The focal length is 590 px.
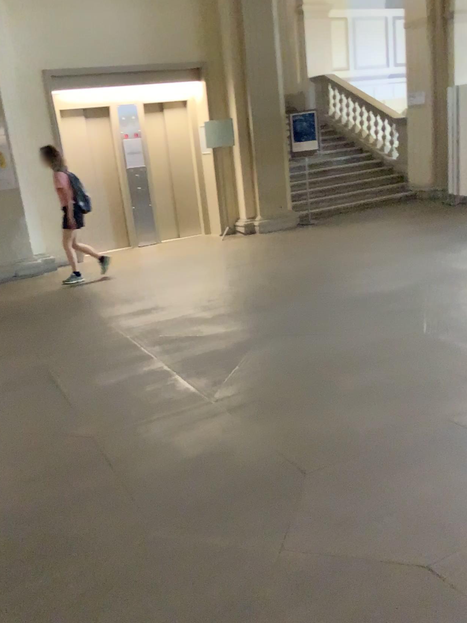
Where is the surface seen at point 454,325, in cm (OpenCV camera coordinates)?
(161, 10, 437)

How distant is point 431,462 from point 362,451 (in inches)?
12.5

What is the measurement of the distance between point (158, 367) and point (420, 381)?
175 centimetres

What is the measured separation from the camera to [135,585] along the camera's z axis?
6.87 ft

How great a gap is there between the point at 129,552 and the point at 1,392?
7.01 ft

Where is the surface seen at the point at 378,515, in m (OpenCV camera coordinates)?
(0.57, 0.80, 2.34)

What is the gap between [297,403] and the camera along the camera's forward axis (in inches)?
133

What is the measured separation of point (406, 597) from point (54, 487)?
1639 millimetres

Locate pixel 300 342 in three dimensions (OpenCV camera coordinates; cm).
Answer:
(49, 22, 432)

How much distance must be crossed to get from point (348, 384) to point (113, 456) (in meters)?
1.44

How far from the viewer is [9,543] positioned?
2409 millimetres

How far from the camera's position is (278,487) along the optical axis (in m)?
2.60

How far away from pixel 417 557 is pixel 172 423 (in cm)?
158

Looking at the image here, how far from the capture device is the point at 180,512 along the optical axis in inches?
97.8

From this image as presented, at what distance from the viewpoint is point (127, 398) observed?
3702 mm

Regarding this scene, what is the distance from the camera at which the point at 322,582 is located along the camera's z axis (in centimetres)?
203

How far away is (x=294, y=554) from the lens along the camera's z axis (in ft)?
7.13

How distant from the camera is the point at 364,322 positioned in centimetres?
457
